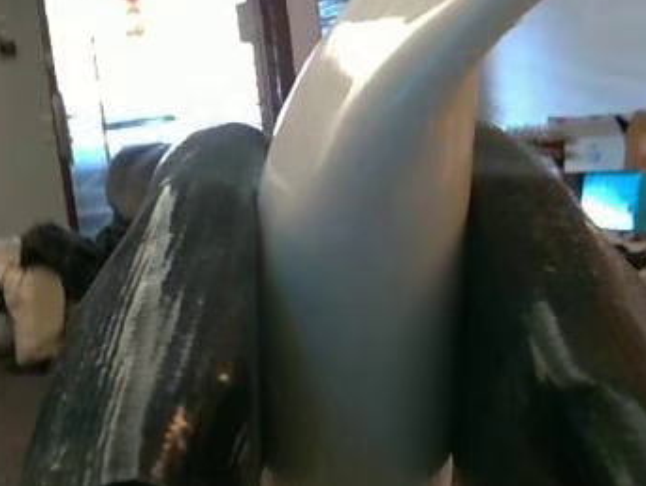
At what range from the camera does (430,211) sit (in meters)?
0.066

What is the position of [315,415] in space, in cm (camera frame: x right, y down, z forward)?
(-0.1, 1.6, 7.5)

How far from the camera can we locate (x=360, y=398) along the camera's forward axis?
7.3 centimetres

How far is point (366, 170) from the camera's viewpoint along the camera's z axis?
0.064 m

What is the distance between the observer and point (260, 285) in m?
0.072

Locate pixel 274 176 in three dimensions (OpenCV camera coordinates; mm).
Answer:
(-5, -6, 71)

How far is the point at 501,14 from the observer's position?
0.062 m

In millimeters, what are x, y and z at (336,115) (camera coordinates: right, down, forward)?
(1, -11, 65)

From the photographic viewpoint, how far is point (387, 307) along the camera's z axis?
0.069 meters

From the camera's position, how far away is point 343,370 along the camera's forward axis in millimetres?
72

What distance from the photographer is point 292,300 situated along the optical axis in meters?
0.070

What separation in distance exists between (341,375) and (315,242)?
13mm

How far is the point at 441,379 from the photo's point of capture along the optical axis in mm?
75
